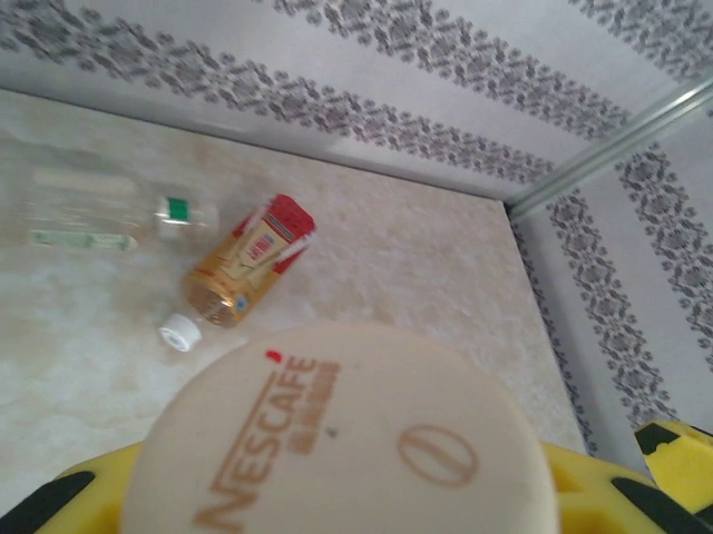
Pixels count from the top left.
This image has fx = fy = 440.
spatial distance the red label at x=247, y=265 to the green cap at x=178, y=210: 3.2 inches
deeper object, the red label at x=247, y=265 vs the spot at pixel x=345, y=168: the spot at pixel x=345, y=168
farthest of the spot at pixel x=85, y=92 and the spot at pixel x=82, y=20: the spot at pixel x=85, y=92
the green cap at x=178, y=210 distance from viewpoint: 15.8 inches
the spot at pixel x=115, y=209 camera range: 15.1 inches
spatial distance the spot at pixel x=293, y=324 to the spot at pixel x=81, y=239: 8.4 inches
